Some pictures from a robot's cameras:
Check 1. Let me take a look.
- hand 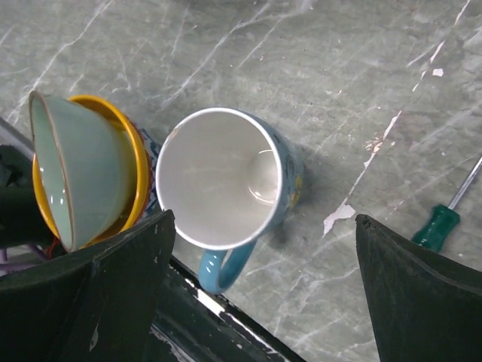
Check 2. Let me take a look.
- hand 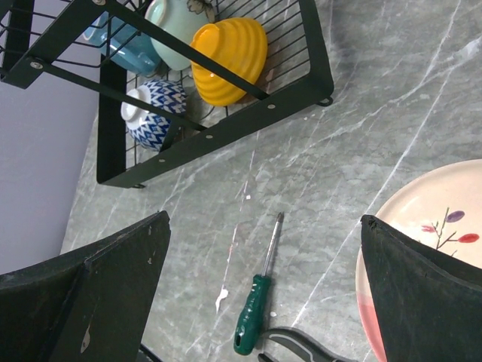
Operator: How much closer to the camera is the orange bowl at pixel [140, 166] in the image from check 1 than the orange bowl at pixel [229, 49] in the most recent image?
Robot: 16 centimeters
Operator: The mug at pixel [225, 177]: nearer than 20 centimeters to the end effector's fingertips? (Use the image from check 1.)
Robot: Yes
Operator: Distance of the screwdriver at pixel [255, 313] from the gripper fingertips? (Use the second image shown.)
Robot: 25 centimeters
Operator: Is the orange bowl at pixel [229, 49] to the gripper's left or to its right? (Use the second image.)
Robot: Left
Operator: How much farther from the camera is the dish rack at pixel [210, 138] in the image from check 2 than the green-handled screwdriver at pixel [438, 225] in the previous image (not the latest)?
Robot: 18 centimeters
